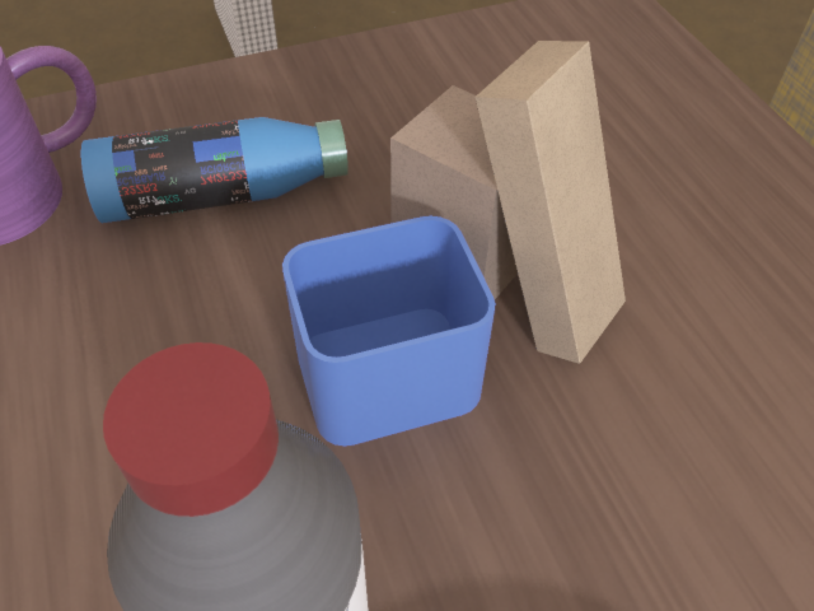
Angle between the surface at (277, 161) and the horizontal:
58°
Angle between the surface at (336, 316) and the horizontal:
90°
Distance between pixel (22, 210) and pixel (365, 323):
7.5 inches
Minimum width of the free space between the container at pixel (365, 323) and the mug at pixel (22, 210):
6.5 inches
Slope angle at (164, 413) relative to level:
0°
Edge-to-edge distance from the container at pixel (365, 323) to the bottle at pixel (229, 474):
2.3 inches
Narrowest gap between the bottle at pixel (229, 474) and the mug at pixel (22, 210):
9.2 inches
